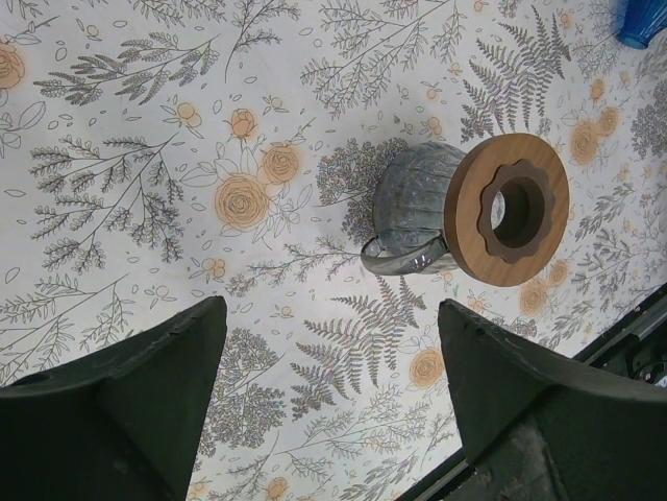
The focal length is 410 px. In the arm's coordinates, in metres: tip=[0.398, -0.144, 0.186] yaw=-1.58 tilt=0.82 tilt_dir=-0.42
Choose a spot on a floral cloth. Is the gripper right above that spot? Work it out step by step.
Floral cloth: at (198, 148)
Going straight down, the gripper lands at: (241, 250)
Offset right in the image ≈ -0.030 m
Offset up in the image ≈ 0.073 m
Image right, in the arm's axes = (cos(yaw), sin(yaw)) = (cos(-1.58), sin(-1.58)) = (-0.009, -1.000)
Image up, in the arm's axes = (-sin(yaw), cos(yaw)) = (1.000, -0.009)
Move = offset right × image right + offset up × image up = -0.030 × (-0.009, -1.000) + 0.073 × (1.000, -0.009) = (0.073, 0.029) m
Goal = tip + move = (0.398, -0.144) + (0.073, 0.029) = (0.471, -0.115) m
Distance to move = √(0.073² + 0.029²) = 0.079 m
Lined up (within 0.02 m)? 0.079 ≥ 0.02, so no
